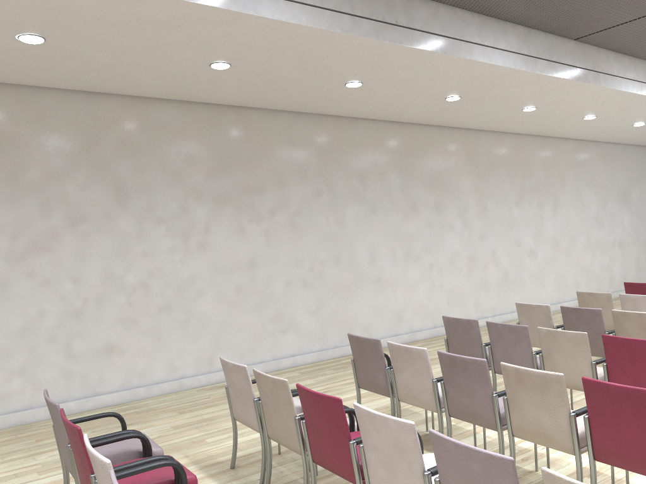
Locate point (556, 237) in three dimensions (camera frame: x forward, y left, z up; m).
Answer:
(11.36, -4.75, 0.09)

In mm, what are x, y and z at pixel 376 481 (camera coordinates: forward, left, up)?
(2929, -282, -1254)

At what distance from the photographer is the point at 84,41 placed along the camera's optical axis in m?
4.68

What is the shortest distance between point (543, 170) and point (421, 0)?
22.3 ft

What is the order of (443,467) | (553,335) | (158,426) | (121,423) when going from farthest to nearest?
(158,426)
(553,335)
(121,423)
(443,467)

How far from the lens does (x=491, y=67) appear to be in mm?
6071

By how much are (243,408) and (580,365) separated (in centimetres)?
272

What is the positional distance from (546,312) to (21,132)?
5.90m

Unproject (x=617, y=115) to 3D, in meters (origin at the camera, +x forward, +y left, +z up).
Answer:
(9.27, -4.88, 2.12)

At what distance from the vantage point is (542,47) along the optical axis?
21.3ft

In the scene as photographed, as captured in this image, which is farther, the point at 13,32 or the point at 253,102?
the point at 253,102

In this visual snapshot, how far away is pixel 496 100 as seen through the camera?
7710 mm

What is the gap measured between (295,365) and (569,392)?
11.3 ft

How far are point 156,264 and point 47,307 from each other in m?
1.25

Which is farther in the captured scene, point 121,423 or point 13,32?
point 13,32

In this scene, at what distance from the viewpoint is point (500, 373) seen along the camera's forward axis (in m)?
5.27

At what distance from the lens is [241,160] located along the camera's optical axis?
23.9ft

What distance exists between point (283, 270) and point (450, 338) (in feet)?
8.95

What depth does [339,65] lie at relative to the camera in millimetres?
5705

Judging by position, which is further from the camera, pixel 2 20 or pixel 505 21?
pixel 505 21

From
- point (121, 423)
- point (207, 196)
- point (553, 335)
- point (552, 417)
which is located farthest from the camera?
point (207, 196)

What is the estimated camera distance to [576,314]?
581cm

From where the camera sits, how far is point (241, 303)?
7.25 metres
